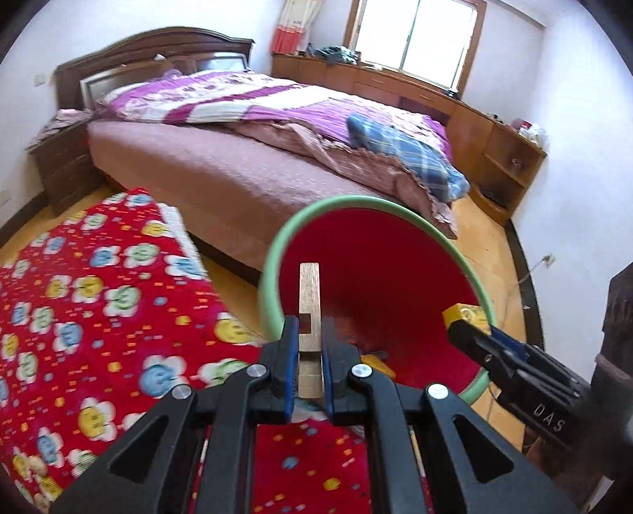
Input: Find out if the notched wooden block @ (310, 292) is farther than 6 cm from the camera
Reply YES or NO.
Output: YES
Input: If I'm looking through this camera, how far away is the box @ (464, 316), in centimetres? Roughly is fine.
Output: roughly 15 cm
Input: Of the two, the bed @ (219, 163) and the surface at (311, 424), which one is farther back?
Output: the bed @ (219, 163)
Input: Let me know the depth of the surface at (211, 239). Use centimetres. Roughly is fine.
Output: roughly 76 cm
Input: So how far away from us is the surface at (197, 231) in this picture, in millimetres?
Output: roughly 776 mm
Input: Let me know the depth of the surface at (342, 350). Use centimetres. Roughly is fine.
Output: roughly 9 cm
